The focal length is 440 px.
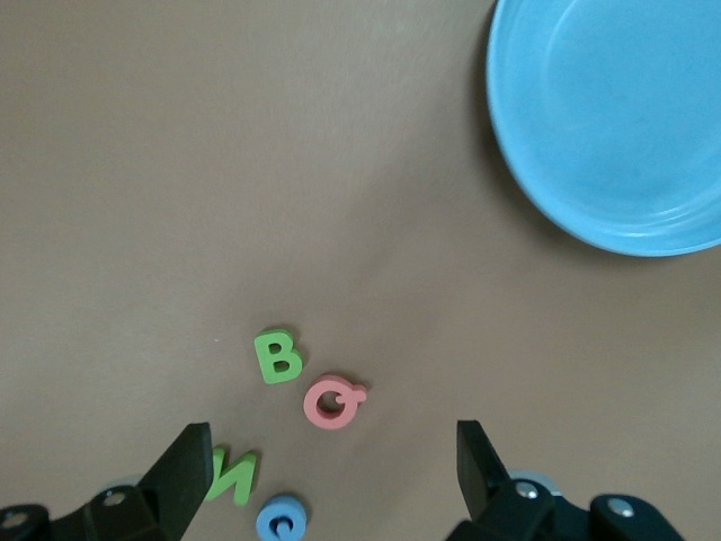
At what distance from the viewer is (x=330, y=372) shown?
271mm

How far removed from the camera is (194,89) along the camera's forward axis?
238mm

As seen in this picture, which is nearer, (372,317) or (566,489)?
(372,317)

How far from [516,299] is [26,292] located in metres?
0.292

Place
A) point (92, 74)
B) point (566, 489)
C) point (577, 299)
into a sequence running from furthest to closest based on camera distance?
point (566, 489), point (577, 299), point (92, 74)

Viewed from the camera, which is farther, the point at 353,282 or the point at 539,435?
the point at 539,435

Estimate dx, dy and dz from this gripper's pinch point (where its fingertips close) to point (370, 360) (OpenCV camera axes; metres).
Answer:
(0.015, -0.006, 0.106)

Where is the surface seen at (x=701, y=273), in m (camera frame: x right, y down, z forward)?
(0.209, 0.001, 0.267)

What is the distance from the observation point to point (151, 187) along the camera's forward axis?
24.7cm

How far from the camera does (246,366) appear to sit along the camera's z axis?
268 millimetres

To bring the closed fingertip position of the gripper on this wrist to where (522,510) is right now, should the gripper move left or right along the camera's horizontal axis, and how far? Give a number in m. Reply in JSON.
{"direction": "right", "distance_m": 0.047}

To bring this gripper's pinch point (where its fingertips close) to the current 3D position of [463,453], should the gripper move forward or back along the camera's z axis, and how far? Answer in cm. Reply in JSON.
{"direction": "back", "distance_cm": 2.6}

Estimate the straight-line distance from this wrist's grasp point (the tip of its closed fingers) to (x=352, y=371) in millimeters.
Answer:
107

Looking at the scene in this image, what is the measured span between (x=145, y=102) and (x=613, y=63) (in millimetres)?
260

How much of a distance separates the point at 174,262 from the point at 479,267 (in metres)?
0.181

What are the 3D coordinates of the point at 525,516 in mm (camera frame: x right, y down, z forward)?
(36, 54, 96)

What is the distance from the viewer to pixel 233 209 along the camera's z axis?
250 millimetres

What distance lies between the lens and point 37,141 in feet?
0.788

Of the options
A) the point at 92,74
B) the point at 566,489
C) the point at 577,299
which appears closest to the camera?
the point at 92,74

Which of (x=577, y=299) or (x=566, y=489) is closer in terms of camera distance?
(x=577, y=299)

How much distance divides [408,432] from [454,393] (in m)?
0.039

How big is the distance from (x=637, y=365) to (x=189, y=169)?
0.983 ft

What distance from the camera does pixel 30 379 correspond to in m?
0.264

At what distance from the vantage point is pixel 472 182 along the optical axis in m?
0.252

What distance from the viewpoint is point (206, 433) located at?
5.75 inches

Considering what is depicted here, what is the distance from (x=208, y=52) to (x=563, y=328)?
0.262m

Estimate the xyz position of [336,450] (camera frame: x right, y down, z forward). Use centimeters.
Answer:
(-1.7, 11.5, 28.0)
